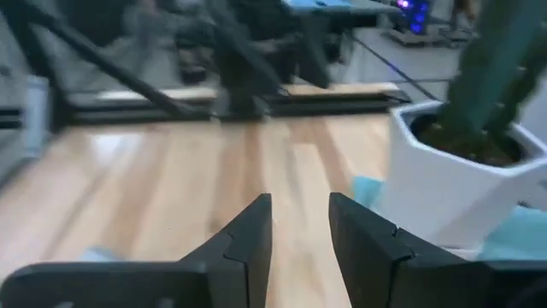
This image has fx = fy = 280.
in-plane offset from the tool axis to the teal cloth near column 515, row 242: 0.259 m right and 0.143 m down
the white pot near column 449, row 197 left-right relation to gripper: Right
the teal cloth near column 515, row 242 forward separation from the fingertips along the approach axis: 0.159 m
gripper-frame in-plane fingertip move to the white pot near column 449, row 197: 0.150 m right and 0.069 m down
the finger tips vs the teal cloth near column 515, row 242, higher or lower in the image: Higher
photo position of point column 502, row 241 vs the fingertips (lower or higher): Lower
